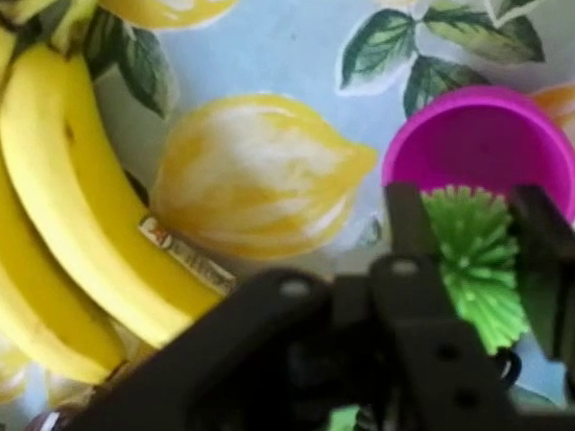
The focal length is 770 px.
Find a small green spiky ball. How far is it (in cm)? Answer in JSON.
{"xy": [477, 262], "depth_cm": 16.1}
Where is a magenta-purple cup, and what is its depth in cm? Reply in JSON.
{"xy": [481, 134], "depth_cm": 25.2}
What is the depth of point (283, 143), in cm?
28.4
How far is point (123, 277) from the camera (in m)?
0.279
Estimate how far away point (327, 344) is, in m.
0.118
